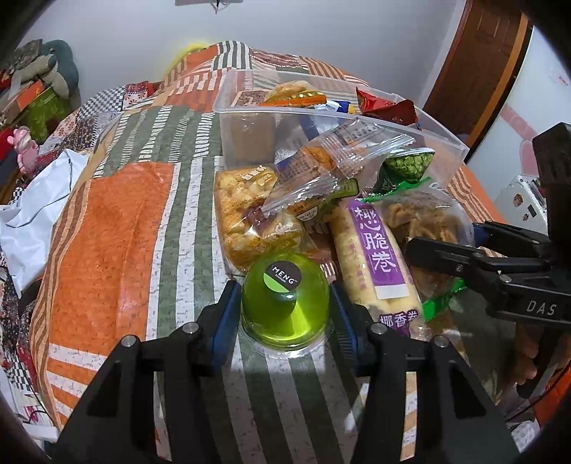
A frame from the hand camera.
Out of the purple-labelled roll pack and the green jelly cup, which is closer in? the green jelly cup
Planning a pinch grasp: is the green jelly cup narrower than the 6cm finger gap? yes
